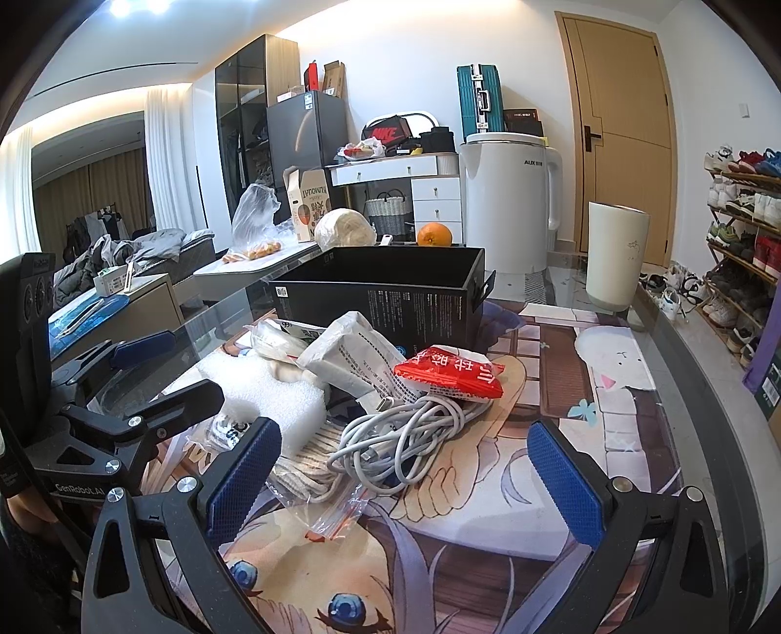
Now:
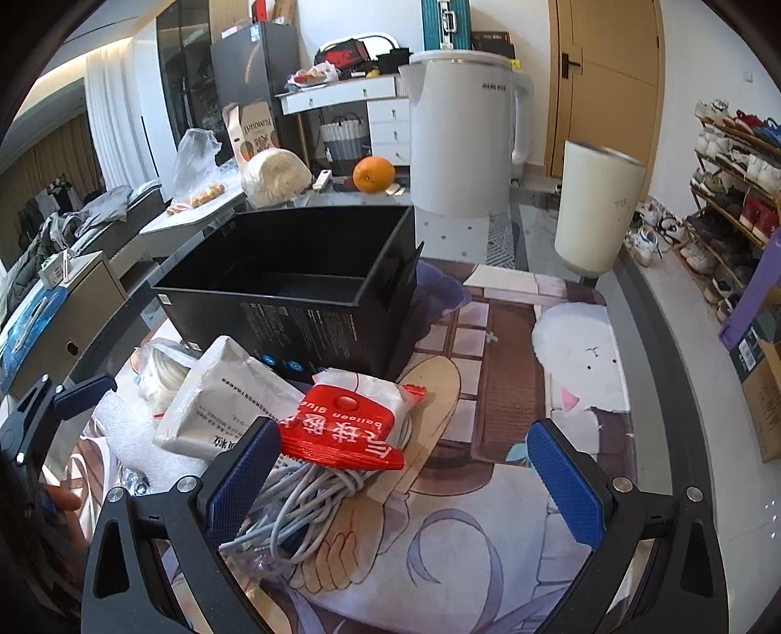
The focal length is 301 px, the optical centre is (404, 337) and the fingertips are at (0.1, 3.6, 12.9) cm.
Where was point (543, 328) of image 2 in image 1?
[582, 341]
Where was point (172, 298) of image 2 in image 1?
[290, 290]
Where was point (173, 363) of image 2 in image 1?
[296, 329]
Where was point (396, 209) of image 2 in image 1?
[472, 249]
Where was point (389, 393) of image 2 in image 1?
[483, 359]
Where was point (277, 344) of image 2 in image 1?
[390, 329]
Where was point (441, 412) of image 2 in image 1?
[514, 388]
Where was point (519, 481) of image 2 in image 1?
[580, 430]
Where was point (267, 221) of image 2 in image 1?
[363, 252]
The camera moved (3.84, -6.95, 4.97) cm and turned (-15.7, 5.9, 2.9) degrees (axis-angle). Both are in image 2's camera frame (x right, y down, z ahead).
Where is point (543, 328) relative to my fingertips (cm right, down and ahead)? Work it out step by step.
In image 1: (582, 341)
Lens distortion: noticeable, but triangulation still works here
Corrected for the turn = (582, 341) rotated by (15.7, -5.9, -2.9) degrees = (546, 250)
Shift in y = 250 - 328 = -78 px
Pixels from centre = 250 - 337 = -87 px
Depth = (focal length * move down - pixels from centre * move ahead) / shift = (301 * (-6.95) - (-87) * 4.97) / (-78) = (-2091.95 - (-432.39)) / (-78) = -1659.56 / (-78) = 21.3 cm
Right of the camera ≈ 10.6 cm
Down from the camera ≈ -0.7 cm
Offset = (right, down, depth) - fingertips = (10.6, -0.7, 21.3) - (0.1, 3.6, 12.9) = (10.5, -4.3, 8.4) cm
Would the fingertips close on that exact spot? no
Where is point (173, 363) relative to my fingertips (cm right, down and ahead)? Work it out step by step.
In image 1: (296, 329)
Lens distortion: noticeable, but triangulation still works here
Corrected for the turn = (296, 329) rotated by (15.7, -5.9, -2.9) degrees = (251, 248)
Shift in y = 248 - 363 = -115 px
Pixels from centre = 248 - 337 = -89 px
Depth = (focal length * move down - pixels from centre * move ahead) / shift = (301 * (-6.95) - (-89) * 4.97) / (-115) = (-2091.95 - (-442.33)) / (-115) = -1649.62 / (-115) = 14.3 cm
Right of the camera ≈ -14.2 cm
Down from the camera ≈ 1.6 cm
Offset = (right, down, depth) - fingertips = (-14.2, 1.6, 14.3) - (0.1, 3.6, 12.9) = (-14.3, -2.0, 1.4) cm
Would the fingertips close on that exact spot? no
